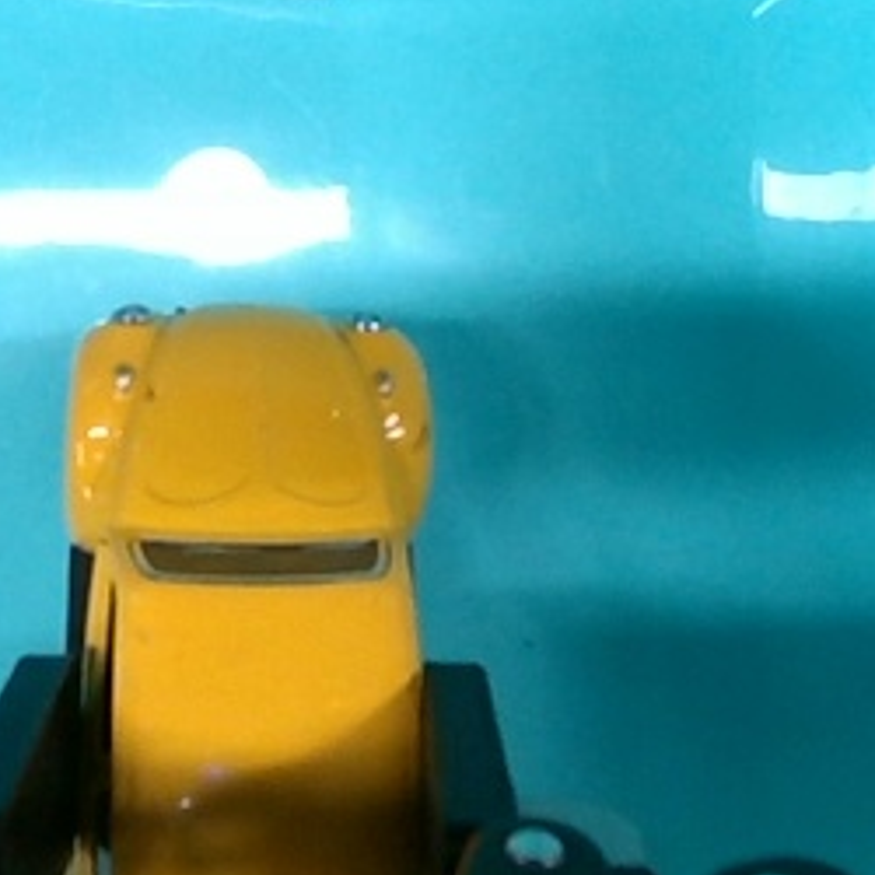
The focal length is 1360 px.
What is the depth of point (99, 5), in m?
0.221
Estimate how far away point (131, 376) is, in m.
0.158
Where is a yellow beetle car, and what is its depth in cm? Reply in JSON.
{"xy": [246, 453], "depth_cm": 14.8}
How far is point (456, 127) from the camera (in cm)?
21.9
